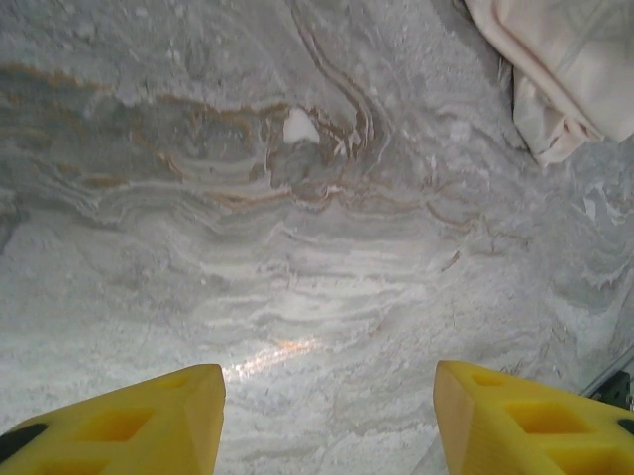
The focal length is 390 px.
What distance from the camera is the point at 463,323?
0.945 ft

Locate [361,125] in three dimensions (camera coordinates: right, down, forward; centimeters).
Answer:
(2.2, -6.4, 21.9)

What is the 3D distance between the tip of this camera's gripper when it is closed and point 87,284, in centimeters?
10.7

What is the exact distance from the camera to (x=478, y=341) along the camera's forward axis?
0.987ft

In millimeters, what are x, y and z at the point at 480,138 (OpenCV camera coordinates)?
(118, -74, 286)

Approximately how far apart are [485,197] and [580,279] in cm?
19.5

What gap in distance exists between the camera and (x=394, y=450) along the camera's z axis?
0.254m

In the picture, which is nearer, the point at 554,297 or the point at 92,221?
the point at 92,221

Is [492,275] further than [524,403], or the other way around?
[492,275]

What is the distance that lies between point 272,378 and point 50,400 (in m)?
0.094

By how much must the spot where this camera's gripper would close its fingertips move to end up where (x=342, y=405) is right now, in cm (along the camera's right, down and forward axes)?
(1.1, 6.2, 13.2)

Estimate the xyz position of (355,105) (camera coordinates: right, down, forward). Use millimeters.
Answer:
(19, -74, 216)

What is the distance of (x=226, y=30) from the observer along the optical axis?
17.2 centimetres

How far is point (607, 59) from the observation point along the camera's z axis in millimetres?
264

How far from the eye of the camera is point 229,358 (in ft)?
0.600

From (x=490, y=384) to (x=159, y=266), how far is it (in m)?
0.134

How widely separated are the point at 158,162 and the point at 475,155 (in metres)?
0.221

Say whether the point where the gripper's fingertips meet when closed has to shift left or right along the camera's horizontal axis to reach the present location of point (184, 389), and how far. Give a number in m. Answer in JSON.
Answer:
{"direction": "left", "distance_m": 0.028}

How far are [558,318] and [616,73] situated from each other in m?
0.224

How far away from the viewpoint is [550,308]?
36.7 centimetres

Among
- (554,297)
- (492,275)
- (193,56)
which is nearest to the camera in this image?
(193,56)

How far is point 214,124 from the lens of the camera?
0.171 meters

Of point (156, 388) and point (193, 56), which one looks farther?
point (193, 56)

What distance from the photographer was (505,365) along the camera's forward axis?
32.7cm

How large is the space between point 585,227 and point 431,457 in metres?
0.288

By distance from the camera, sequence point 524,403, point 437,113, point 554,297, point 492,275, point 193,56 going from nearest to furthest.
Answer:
point 524,403
point 193,56
point 437,113
point 492,275
point 554,297

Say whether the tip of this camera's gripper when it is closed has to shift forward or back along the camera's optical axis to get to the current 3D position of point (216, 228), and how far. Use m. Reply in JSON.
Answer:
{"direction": "forward", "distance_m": 0.082}
